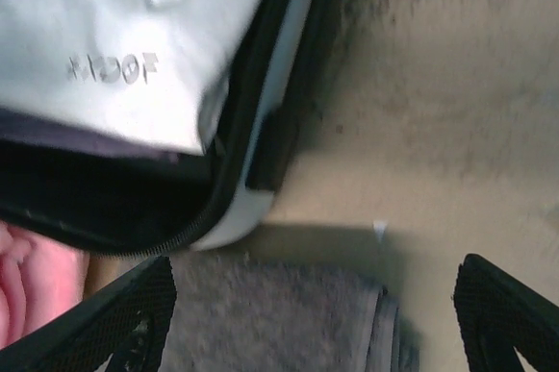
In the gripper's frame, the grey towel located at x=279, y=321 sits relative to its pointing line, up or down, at 118 mm down.
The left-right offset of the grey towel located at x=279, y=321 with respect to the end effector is 19 mm left.
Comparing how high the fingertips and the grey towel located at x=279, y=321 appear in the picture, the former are higher.
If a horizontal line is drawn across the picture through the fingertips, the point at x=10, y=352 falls below it.
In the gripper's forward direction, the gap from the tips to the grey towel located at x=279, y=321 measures 76 mm.
